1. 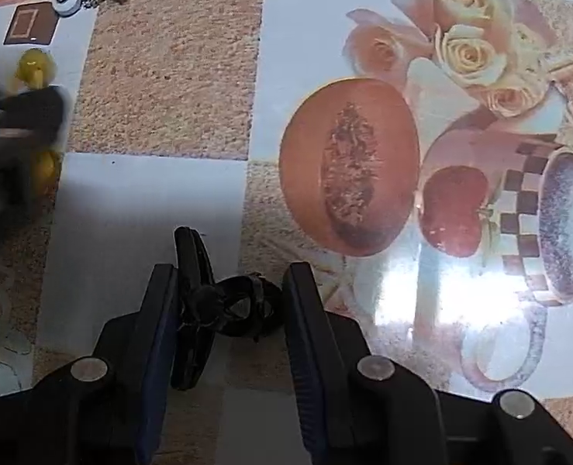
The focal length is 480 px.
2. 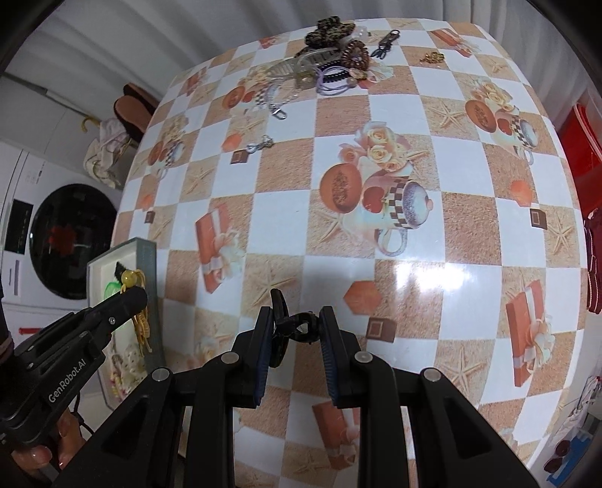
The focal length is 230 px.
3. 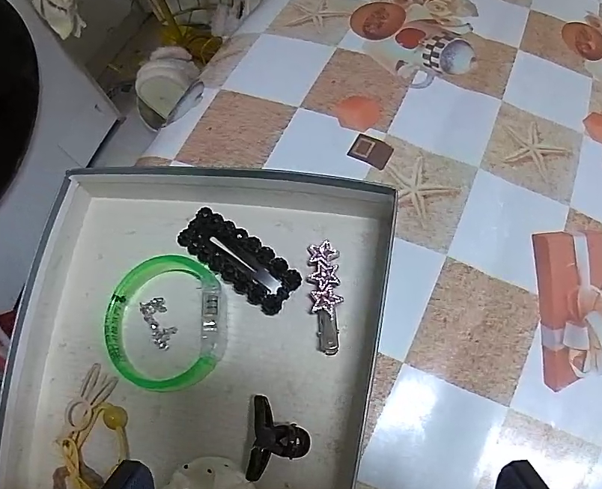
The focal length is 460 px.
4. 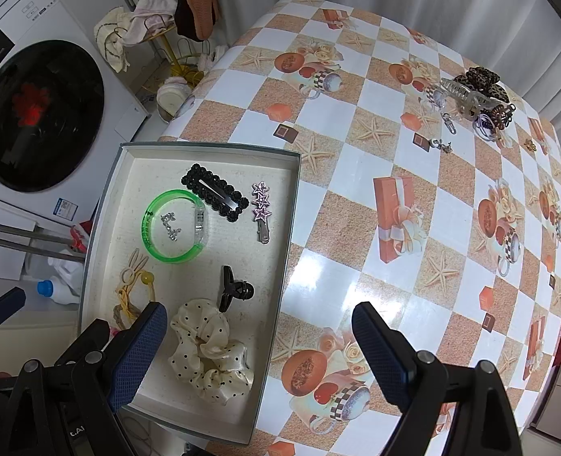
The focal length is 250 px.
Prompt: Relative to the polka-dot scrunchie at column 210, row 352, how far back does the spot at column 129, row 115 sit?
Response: 614 millimetres

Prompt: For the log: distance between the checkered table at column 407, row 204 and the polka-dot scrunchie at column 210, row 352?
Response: 251 millimetres

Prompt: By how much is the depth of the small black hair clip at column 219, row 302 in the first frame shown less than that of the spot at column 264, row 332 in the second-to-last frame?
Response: 123 millimetres

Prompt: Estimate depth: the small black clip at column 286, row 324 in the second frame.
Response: 117 millimetres

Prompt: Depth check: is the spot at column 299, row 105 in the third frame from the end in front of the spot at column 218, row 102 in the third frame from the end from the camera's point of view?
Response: Yes

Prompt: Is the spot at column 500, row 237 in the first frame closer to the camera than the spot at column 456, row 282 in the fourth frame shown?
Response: Yes

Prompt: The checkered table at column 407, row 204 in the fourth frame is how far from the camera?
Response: 252 millimetres

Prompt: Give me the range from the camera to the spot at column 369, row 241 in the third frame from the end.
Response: 194 millimetres

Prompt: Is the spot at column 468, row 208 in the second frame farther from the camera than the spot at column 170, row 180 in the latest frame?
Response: No

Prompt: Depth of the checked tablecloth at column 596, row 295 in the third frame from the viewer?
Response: 229 millimetres

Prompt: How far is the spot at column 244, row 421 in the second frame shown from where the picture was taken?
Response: 206 millimetres

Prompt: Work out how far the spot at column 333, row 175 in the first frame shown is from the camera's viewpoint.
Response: 136 millimetres

